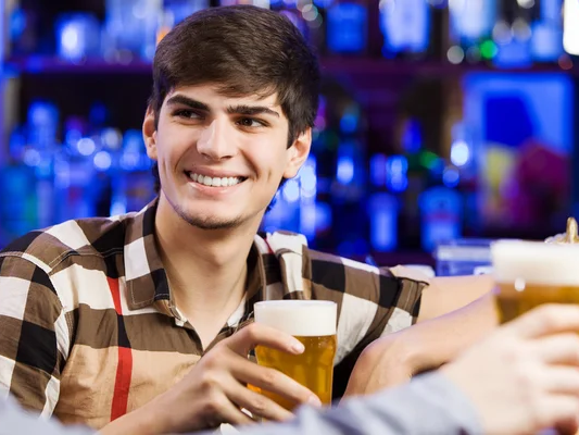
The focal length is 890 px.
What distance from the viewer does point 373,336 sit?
1.80 metres

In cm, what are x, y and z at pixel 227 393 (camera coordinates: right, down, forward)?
(-7, 21, 106)

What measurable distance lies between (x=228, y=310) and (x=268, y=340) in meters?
0.75

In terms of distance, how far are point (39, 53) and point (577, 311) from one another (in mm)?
3060

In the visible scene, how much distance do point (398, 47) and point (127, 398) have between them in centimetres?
225

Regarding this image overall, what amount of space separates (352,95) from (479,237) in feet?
2.53

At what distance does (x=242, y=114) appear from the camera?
1.65 metres

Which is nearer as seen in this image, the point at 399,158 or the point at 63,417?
the point at 63,417

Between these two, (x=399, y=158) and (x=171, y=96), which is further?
(x=399, y=158)

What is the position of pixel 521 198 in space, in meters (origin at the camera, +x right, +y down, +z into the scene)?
(0.94, -0.08, 3.58)

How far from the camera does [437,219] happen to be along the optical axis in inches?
135

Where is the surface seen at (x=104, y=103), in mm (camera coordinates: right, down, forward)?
(-749, -460, 3598)

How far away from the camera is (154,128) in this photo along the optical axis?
72.7 inches

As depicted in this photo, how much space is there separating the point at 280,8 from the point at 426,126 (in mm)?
776

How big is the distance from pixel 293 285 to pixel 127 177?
5.71 ft

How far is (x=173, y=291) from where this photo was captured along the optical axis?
1708 millimetres

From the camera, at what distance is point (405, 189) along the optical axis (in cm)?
348

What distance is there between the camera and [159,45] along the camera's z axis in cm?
176

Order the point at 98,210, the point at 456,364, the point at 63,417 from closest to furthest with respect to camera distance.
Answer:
the point at 456,364
the point at 63,417
the point at 98,210

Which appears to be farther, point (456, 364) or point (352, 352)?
point (352, 352)

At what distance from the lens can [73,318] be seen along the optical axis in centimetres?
154

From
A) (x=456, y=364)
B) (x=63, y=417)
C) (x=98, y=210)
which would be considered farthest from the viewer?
(x=98, y=210)

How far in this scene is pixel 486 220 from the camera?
140 inches
